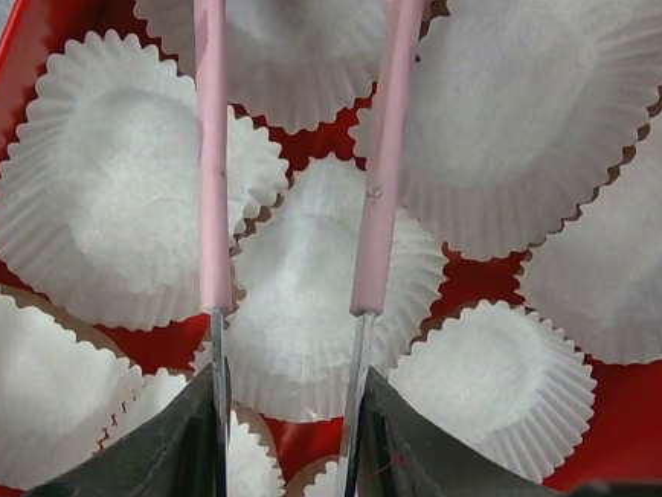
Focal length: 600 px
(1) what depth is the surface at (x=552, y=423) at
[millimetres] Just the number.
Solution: 206
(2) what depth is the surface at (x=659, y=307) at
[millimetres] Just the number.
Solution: 197
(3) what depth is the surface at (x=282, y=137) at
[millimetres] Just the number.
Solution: 176
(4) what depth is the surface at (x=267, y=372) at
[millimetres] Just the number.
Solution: 205
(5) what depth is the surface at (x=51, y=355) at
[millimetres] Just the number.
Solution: 201
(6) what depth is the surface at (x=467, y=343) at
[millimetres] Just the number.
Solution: 208
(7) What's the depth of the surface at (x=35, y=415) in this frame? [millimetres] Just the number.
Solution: 210
